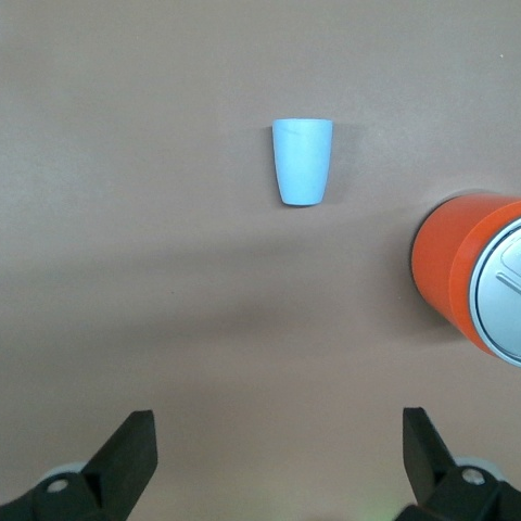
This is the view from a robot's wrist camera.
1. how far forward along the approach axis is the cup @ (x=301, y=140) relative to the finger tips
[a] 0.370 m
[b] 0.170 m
a
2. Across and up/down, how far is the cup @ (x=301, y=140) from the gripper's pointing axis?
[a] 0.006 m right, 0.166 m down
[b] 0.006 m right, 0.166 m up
b
